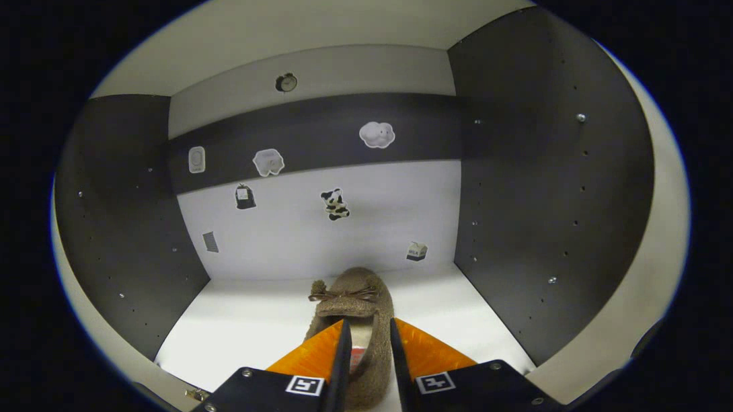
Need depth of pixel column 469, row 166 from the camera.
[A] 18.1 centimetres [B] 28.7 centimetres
[B] 28.7 centimetres
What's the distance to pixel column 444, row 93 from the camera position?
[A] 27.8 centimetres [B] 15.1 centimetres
[A] 27.8 centimetres
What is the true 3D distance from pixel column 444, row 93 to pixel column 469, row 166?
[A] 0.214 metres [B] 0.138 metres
[B] 0.138 metres
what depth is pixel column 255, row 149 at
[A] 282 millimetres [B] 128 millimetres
[A] 282 millimetres
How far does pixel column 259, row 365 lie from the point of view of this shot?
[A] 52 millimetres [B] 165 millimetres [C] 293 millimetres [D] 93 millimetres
[B] 165 millimetres
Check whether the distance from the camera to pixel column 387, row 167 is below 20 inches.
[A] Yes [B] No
[A] Yes
